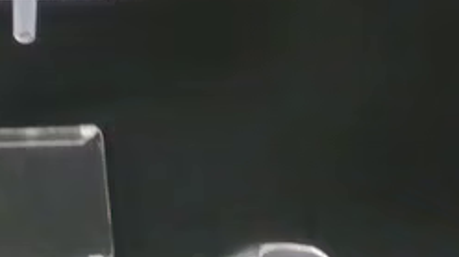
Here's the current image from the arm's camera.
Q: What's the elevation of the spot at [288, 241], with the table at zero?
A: about 0.0 centimeters
